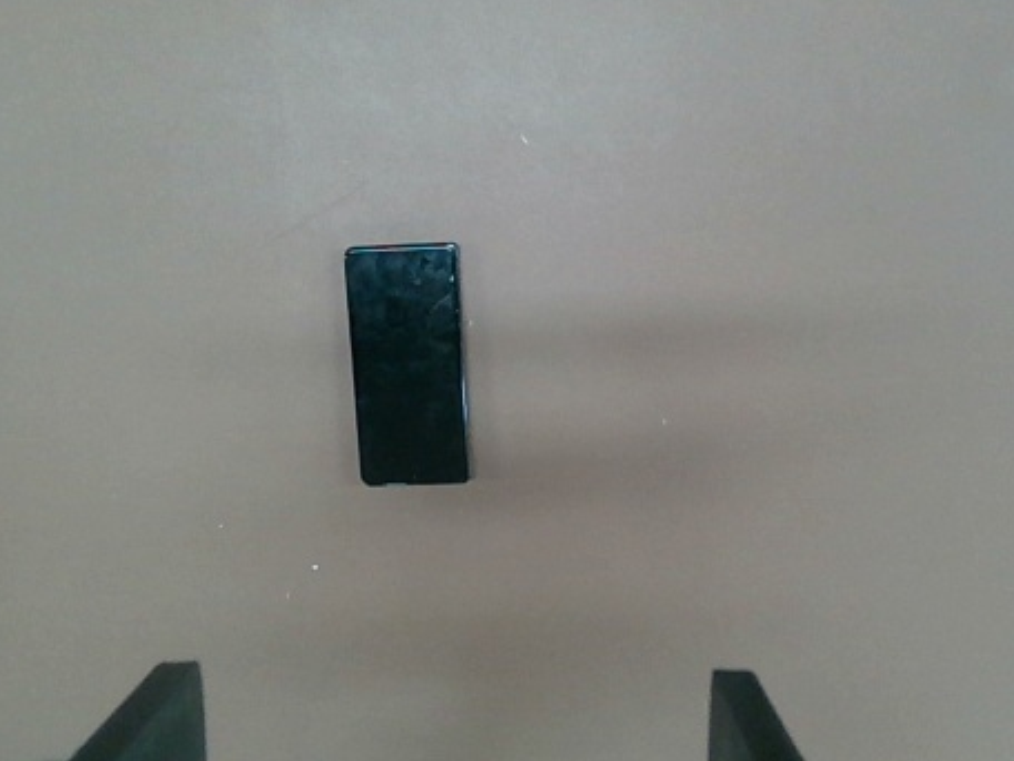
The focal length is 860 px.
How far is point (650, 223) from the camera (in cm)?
54.6
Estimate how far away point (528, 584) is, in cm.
59.0
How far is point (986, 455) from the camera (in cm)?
57.7
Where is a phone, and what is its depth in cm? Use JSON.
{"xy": [405, 288], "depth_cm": 54.8}
